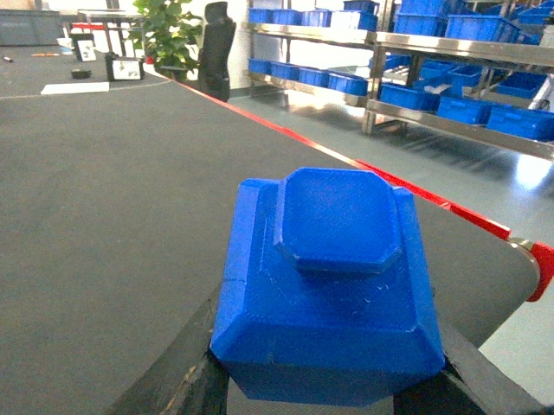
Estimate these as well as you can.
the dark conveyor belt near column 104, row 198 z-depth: 58.2 cm
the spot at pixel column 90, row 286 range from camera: 39.7 cm
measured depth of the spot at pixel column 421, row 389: 7.1 cm
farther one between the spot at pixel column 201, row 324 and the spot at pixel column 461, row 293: the spot at pixel column 461, row 293
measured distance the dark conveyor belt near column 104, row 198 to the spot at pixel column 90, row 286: 23.0 cm
